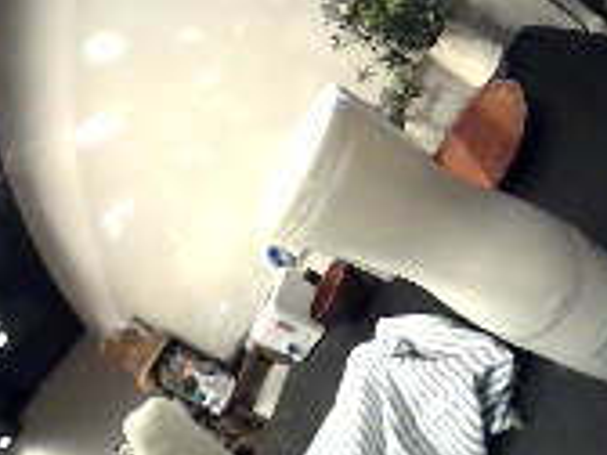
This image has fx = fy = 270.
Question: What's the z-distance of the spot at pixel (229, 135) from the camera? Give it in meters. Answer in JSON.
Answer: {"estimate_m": 0.862}

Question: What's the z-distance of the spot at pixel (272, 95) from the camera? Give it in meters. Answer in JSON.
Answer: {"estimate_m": 0.729}

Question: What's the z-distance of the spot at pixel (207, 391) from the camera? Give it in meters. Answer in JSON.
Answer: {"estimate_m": 1.436}

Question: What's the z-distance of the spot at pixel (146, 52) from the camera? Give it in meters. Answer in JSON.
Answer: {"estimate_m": 0.748}

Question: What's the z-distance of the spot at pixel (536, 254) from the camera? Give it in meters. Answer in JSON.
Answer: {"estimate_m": 0.070}

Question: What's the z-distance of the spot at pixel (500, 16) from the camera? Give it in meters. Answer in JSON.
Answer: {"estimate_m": 0.411}

